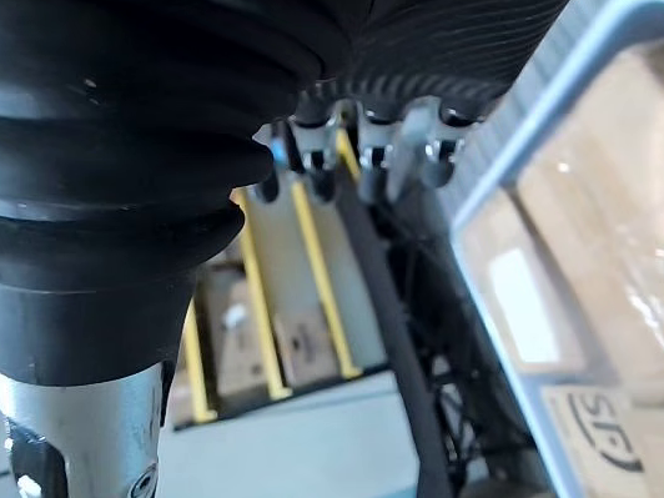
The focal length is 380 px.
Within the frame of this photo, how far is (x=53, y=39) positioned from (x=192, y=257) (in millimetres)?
33

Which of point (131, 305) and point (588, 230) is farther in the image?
point (588, 230)

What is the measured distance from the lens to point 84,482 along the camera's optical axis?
7.0 cm

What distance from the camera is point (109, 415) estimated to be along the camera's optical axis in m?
0.07

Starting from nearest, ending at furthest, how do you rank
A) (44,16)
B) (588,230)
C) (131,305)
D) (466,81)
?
(44,16) → (131,305) → (466,81) → (588,230)

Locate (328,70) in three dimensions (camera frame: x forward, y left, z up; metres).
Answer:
(0.064, 0.000, 0.031)

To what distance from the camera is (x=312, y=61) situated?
0.198ft

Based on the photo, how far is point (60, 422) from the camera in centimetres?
6.3

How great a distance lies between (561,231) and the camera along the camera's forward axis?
31.5 cm

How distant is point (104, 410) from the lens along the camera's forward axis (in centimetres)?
6.6

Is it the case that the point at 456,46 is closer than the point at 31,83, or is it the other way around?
the point at 31,83

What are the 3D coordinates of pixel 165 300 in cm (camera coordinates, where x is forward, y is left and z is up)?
(6.3, 2.8, -0.9)

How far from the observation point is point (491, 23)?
6.8cm

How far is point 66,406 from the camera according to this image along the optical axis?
0.205 feet

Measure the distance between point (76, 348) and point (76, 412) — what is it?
0.01m

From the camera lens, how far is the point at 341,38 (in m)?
0.06

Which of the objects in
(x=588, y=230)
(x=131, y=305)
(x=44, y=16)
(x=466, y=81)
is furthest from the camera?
(x=588, y=230)

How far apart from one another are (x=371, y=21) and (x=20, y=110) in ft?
0.17

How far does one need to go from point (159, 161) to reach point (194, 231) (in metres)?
0.01

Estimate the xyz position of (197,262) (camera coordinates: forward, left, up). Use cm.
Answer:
(6.3, 2.2, -0.2)

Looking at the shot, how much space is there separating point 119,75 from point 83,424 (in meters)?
0.06

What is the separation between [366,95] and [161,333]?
69mm

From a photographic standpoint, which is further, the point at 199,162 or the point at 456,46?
the point at 456,46
